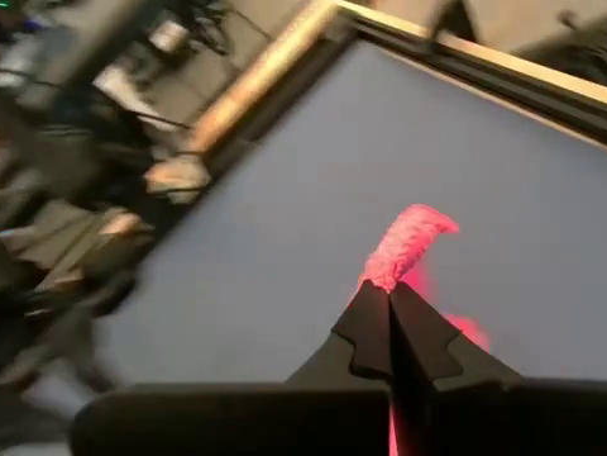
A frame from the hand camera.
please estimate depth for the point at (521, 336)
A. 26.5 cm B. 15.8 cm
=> A.
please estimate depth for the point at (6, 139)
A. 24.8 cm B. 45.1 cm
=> B.
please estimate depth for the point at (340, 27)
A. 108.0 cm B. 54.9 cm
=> B.
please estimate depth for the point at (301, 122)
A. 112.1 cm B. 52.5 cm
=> B.
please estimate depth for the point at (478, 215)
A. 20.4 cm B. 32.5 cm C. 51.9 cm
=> B.
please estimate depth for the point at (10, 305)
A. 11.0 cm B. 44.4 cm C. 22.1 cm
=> C.
